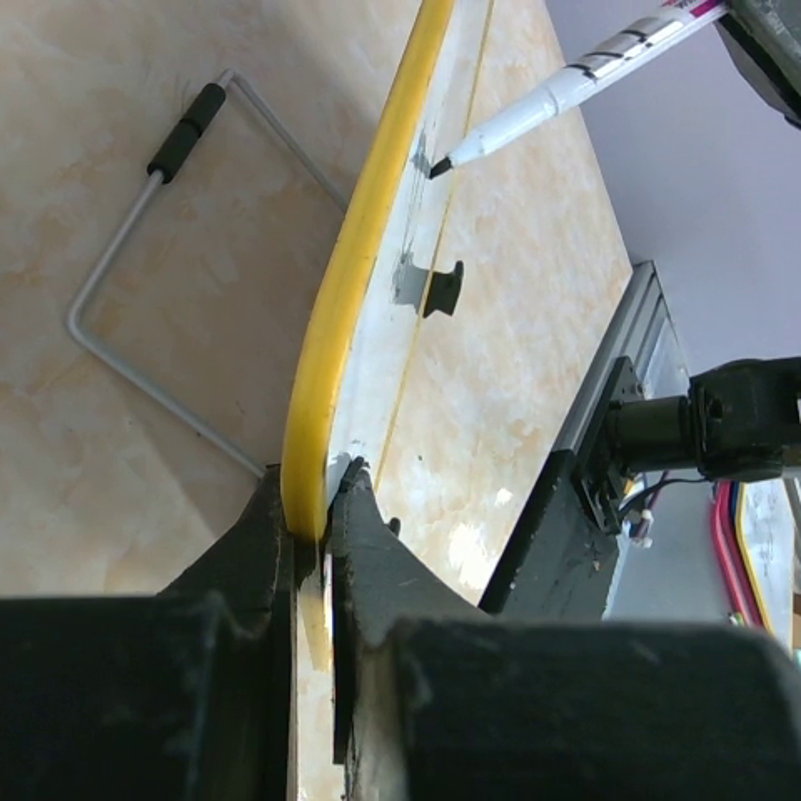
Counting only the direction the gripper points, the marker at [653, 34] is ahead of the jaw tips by 95 mm.
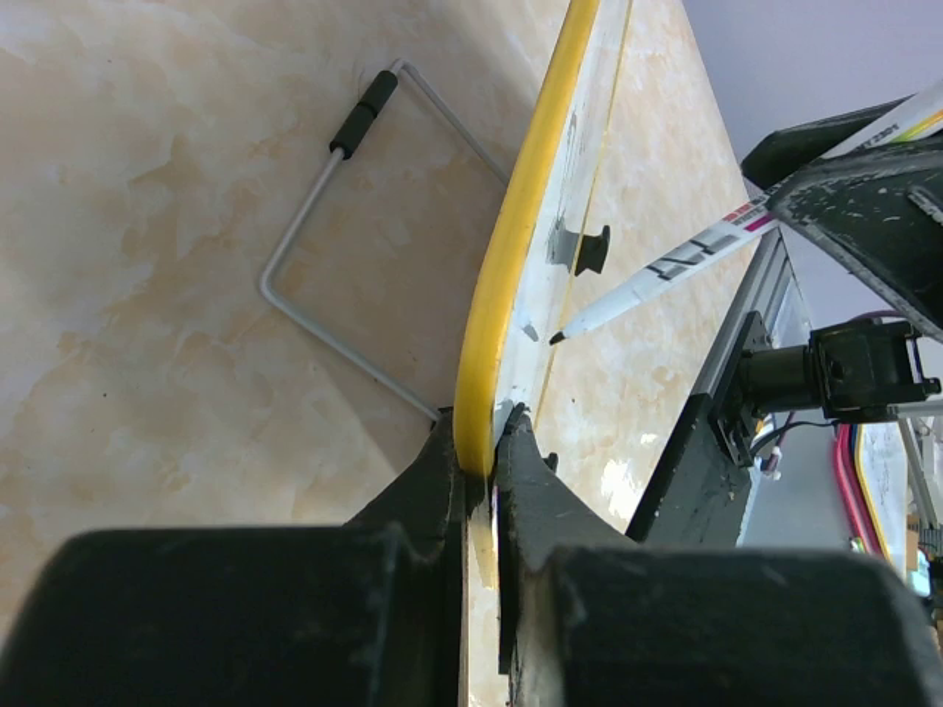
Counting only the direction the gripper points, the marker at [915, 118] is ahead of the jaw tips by 66 mm.
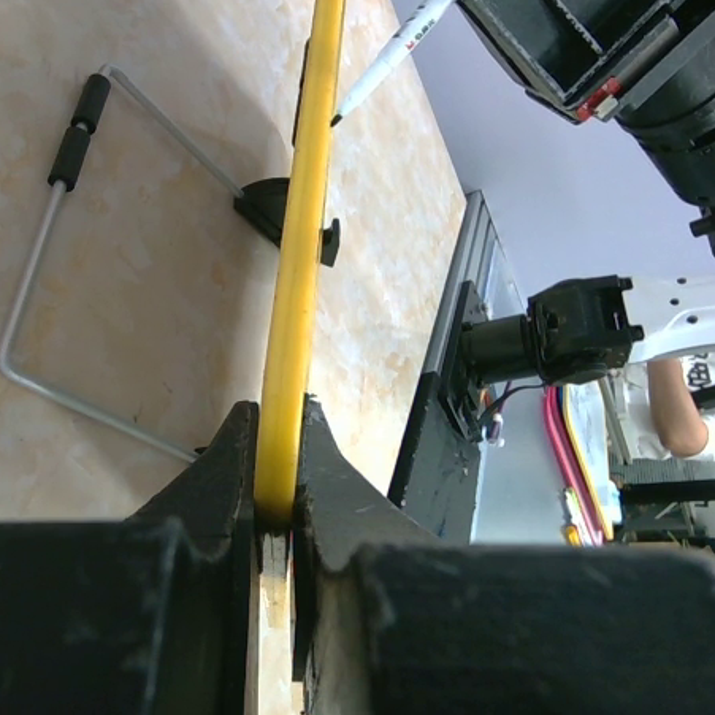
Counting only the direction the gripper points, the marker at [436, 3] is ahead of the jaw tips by 188 mm.
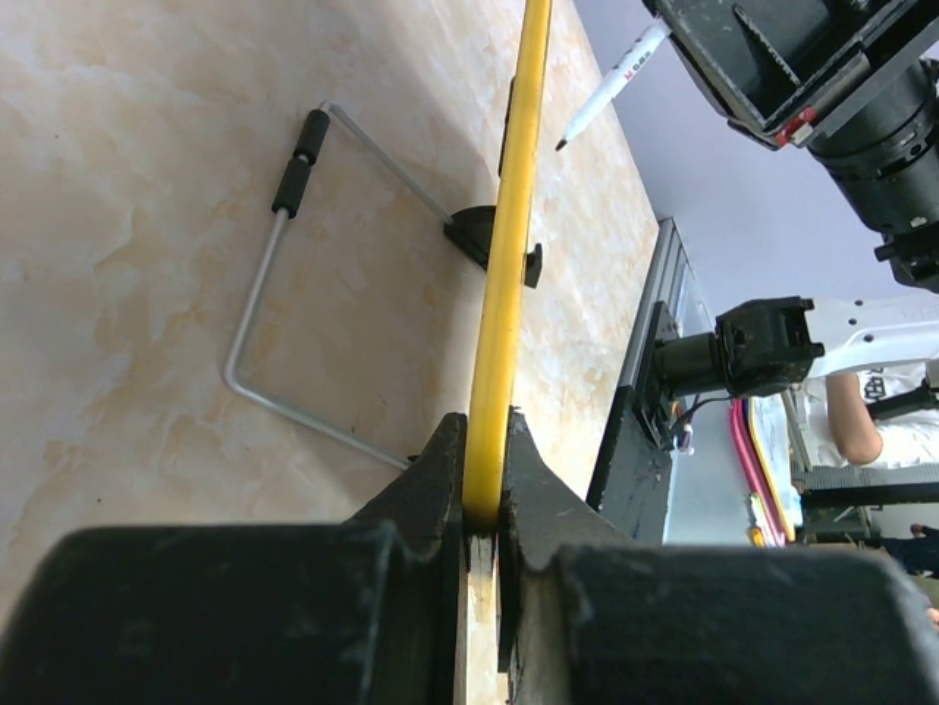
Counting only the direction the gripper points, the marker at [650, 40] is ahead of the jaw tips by 199 mm.
